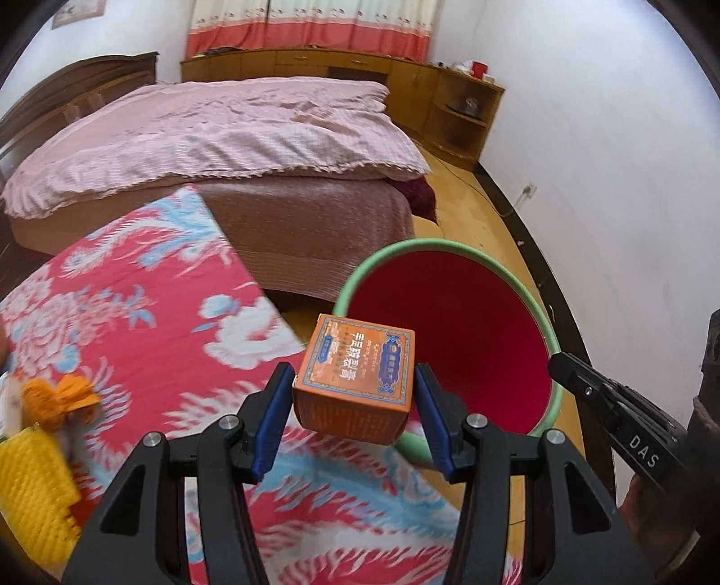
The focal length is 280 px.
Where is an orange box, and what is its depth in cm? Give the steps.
Pixel: (353, 380)
Edge pixels: (299, 369), (411, 390)
Size in pixels = √((411 − 299)² + (390 − 369)²) = 114 px
Real size ≈ 4.5 cm
Depth = focal length × real size ÷ size in pixels = 280 × 4.5 ÷ 114 = 11.1 cm
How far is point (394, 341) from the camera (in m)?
0.119
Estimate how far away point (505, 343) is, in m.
0.318
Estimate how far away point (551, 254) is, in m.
1.087
